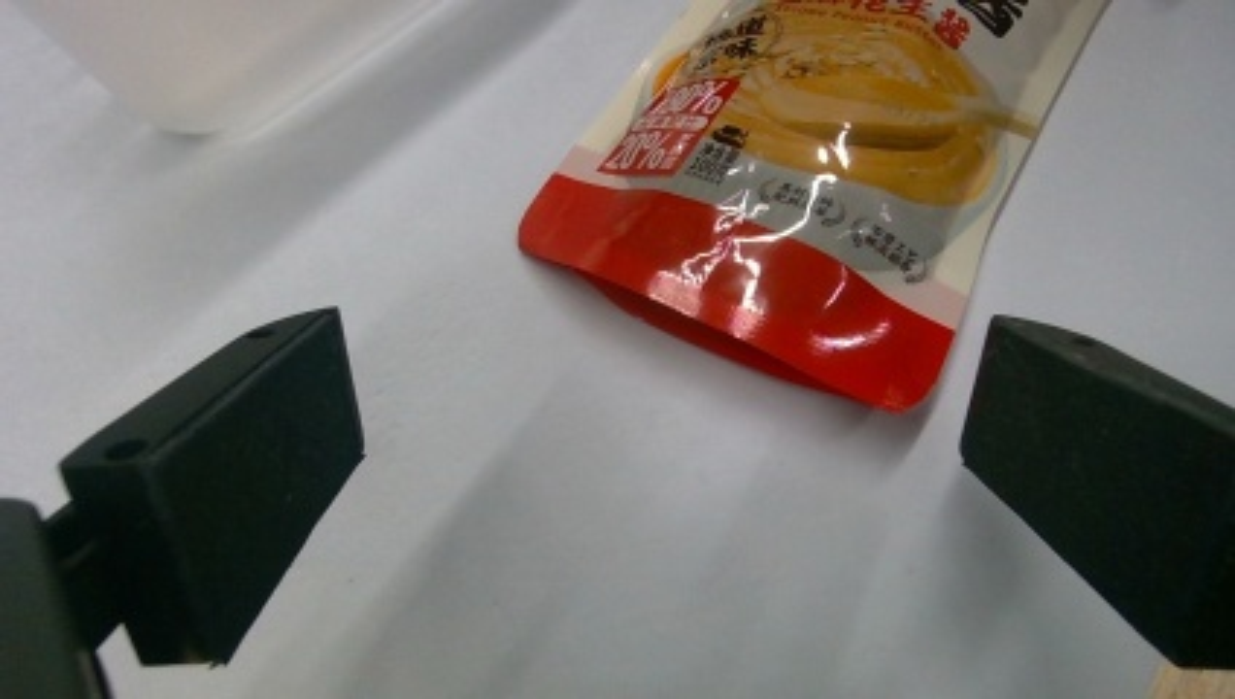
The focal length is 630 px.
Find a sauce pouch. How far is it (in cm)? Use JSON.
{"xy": [814, 176], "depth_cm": 12.1}
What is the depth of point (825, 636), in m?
0.10
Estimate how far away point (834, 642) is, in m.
0.10
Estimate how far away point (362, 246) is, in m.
0.15
